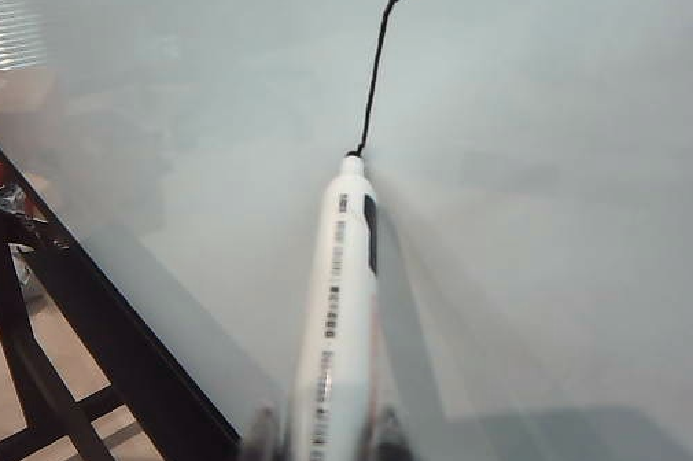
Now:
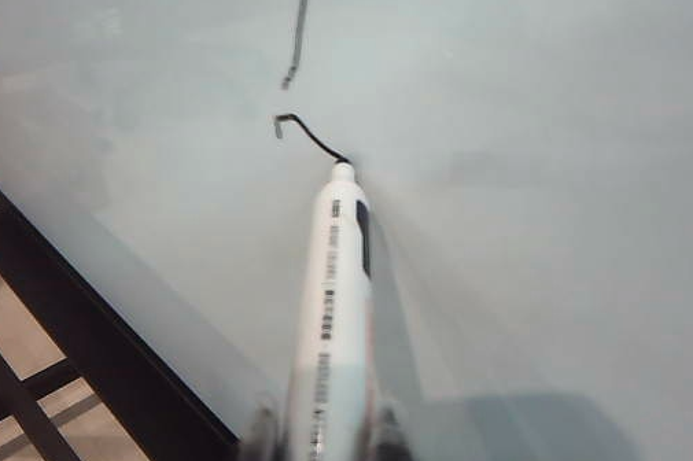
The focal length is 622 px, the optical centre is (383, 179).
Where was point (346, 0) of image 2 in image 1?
[418, 82]
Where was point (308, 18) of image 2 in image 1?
[377, 96]
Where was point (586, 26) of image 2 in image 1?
[688, 132]
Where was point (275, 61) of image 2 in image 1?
[341, 134]
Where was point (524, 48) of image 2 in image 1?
[615, 148]
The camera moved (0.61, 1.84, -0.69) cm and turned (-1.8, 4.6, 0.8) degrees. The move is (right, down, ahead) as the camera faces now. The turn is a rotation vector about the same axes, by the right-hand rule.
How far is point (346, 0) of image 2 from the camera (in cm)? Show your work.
In image 1: (418, 82)
Lens distortion: small
Corrected for the turn = (418, 82) rotated by (1.8, -4.6, -0.8) degrees = (367, 62)
Shift in y = 62 - 0 = 62 px
Pixels from centre = 62 - 179 = -117 px
Depth = (focal length · move down - pixels from centre · move ahead) / shift = (622 · 1.84 - (-117) · (-0.69)) / 62 = (1144.48 - 80.73) / 62 = 1063.75 / 62 = 17.2 cm
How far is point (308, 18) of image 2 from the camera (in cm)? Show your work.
In image 1: (377, 96)
Lens distortion: small
Corrected for the turn = (377, 96) rotated by (1.8, -4.6, -0.8) degrees = (325, 76)
Shift in y = 76 - 18 = 58 px
Pixels from centre = 76 - 179 = -103 px
Depth = (focal length · move down - pixels from centre · move ahead) / shift = (622 · 1.84 - (-103) · (-0.69)) / 58 = (1144.48 - 71.07) / 58 = 1073.41 / 58 = 18.5 cm
